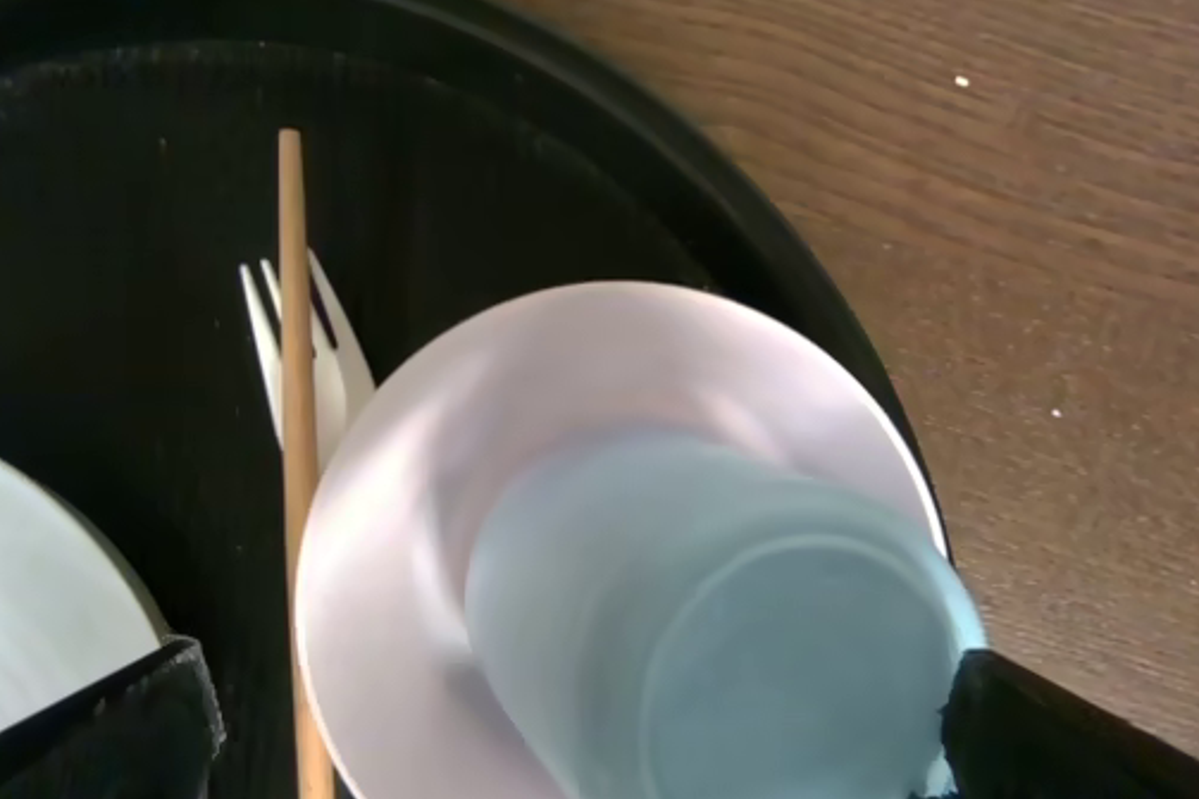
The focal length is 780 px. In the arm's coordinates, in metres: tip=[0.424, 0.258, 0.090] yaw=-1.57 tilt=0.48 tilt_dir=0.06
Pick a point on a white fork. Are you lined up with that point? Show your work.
White fork: pixel (342, 375)
Where the gripper would land: (589, 566)
Offset right in the picture ≈ -0.059 m
Offset up in the picture ≈ 0.045 m
Picture right, in the arm's axes = (cos(yaw), sin(yaw)) = (cos(-1.57), sin(-1.57)) = (0.001, -1.000)
Picture up, in the arm's axes = (-sin(yaw), cos(yaw)) = (1.000, 0.001)
Move = offset right × picture right + offset up × picture up = -0.059 × (0.001, -1.000) + 0.045 × (1.000, 0.001) = (0.045, 0.059) m
New position = tip + move = (0.424, 0.258) + (0.045, 0.059) = (0.469, 0.317) m
Length of the move = √(0.045² + 0.059²) = 0.074 m
Lined up (within 0.02 m)? 0.074 ≥ 0.02, so no
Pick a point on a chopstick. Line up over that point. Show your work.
Chopstick: pixel (301, 444)
Where the gripper would land: (589, 566)
Offset right in the picture ≈ -0.066 m
Offset up in the picture ≈ 0.029 m
Picture right, in the arm's axes = (cos(yaw), sin(yaw)) = (cos(-1.57), sin(-1.57)) = (0.001, -1.000)
Picture up, in the arm's axes = (-sin(yaw), cos(yaw)) = (1.000, 0.001)
Move = offset right × picture right + offset up × picture up = -0.066 × (0.001, -1.000) + 0.029 × (1.000, 0.001) = (0.029, 0.066) m
New position = tip + move = (0.424, 0.258) + (0.029, 0.066) = (0.453, 0.324) m
Length of the move = √(0.029² + 0.066²) = 0.072 m
Already lined up (within 0.02 m)? 0.072 ≥ 0.02, so no
